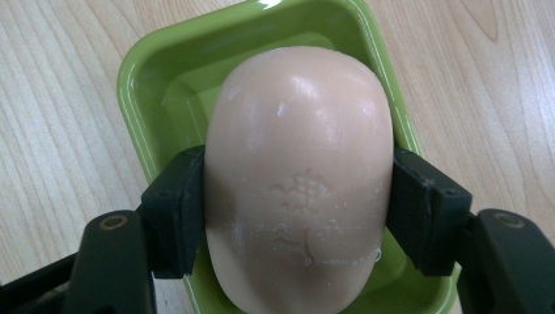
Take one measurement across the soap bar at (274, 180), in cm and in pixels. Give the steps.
Real size ≈ 5.5 cm
Edge pixels: (204, 180), (389, 180)
Apparent size = 389 - 204 = 185 px
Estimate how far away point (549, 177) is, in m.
0.137
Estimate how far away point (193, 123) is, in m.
0.119
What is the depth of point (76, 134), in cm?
12.9
